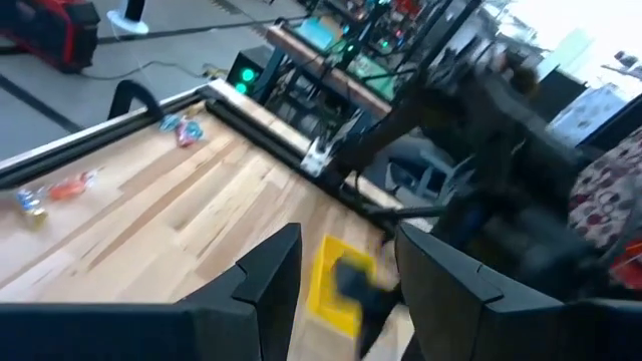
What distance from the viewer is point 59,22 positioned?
5.410 feet

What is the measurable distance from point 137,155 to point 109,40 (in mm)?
2360

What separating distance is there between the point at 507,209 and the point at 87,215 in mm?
488

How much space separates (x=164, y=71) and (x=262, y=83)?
104.6 cm

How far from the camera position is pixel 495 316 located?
0.182 ft

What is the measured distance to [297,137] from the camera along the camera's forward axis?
0.885m

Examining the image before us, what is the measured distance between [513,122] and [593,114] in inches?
137.87

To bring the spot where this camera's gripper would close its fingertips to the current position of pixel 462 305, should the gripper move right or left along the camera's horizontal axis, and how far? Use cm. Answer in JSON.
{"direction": "right", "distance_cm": 1.8}

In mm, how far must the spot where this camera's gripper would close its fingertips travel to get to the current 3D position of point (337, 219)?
630

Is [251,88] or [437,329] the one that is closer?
[437,329]

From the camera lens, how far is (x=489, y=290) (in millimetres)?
63

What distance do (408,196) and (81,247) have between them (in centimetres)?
203.2

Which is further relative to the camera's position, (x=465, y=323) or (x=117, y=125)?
(x=117, y=125)

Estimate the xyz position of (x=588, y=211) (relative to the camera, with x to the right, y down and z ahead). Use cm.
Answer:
(198.0, 20.7, 240.0)

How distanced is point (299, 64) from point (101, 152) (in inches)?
52.27

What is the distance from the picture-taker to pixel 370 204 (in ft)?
2.694

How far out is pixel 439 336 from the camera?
7.6 cm

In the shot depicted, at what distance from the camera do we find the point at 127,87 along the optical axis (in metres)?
0.613

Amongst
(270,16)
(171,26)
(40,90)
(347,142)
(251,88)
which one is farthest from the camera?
(270,16)

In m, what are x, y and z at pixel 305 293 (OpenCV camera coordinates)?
(-0.029, 0.181, 0.533)

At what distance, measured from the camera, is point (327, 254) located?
1.909 feet

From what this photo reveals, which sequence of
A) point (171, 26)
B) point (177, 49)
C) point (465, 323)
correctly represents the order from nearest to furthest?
point (465, 323)
point (177, 49)
point (171, 26)

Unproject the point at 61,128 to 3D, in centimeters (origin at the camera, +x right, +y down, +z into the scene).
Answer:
(-126.5, -26.4, 155.5)

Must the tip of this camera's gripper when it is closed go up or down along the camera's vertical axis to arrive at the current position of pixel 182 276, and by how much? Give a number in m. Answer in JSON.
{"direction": "down", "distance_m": 0.107}

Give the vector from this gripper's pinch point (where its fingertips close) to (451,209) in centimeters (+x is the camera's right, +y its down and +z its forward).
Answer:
(10.3, 0.4, 17.5)

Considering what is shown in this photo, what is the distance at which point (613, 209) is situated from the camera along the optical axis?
2206 mm
